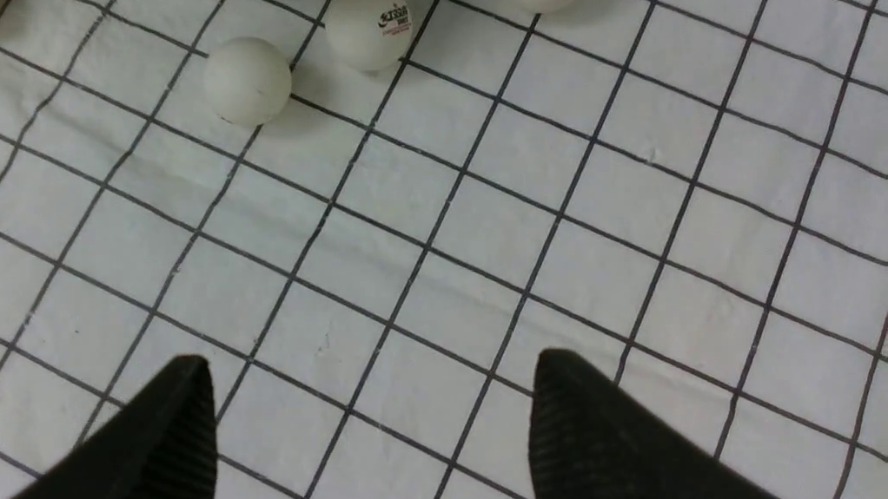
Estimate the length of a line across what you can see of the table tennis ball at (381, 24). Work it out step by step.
Physical span ≈ 3.8 cm
Edges: (330, 41), (410, 15)
Apparent span = √((410 − 330)² + (41 − 15)²) = 84 px
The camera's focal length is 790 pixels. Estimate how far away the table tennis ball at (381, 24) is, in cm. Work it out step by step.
Depth = focal length × physical span ÷ apparent span = 790 × 3.8 ÷ 84 = 35.7 cm
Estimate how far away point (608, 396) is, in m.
0.10
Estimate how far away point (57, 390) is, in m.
0.34
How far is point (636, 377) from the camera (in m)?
0.33
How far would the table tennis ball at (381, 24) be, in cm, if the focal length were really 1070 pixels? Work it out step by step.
Depth = focal length × physical span ÷ apparent span = 1070 × 3.8 ÷ 84 = 48.4 cm
